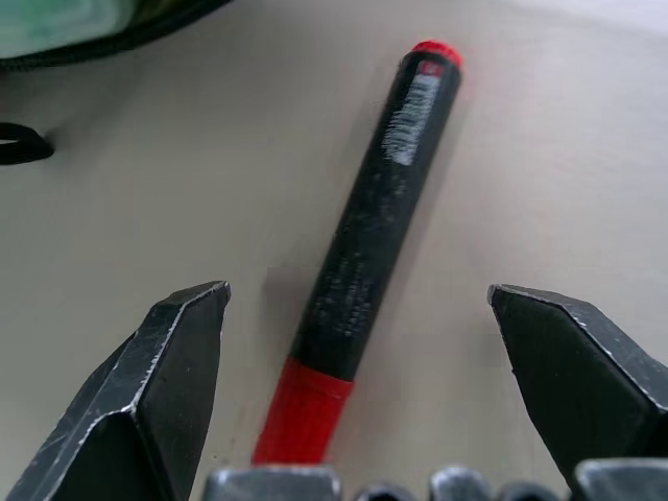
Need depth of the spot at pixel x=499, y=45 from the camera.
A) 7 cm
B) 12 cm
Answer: B
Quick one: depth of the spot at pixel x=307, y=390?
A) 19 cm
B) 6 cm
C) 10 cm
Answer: C
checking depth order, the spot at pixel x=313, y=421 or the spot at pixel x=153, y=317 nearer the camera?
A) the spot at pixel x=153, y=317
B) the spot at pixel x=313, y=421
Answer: A
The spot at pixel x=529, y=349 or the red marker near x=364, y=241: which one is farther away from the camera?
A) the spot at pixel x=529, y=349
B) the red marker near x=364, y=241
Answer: B
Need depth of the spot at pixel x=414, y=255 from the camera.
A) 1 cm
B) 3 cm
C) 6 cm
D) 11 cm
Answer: D
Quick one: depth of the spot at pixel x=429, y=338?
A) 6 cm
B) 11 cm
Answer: B
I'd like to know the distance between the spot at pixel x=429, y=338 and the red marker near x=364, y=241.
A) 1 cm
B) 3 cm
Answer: B
